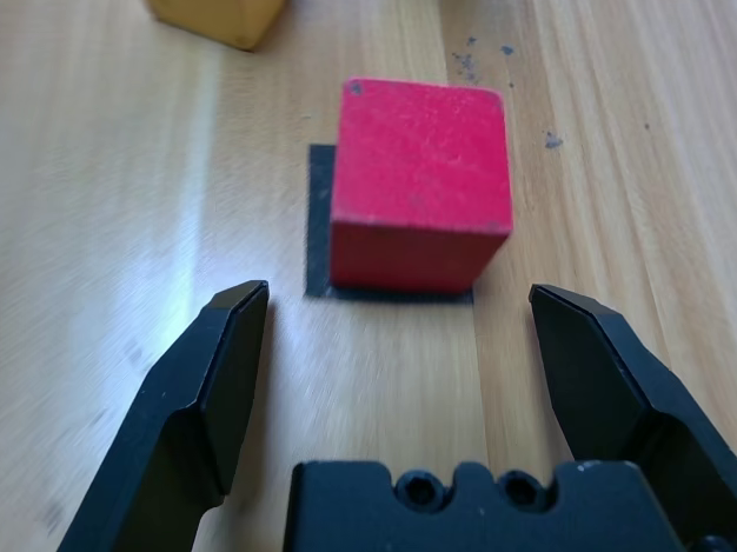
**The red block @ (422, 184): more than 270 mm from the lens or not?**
No.

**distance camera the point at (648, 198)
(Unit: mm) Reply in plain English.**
160 mm.

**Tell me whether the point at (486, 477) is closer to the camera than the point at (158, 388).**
Yes.

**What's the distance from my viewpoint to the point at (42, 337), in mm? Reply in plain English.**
The depth is 124 mm.

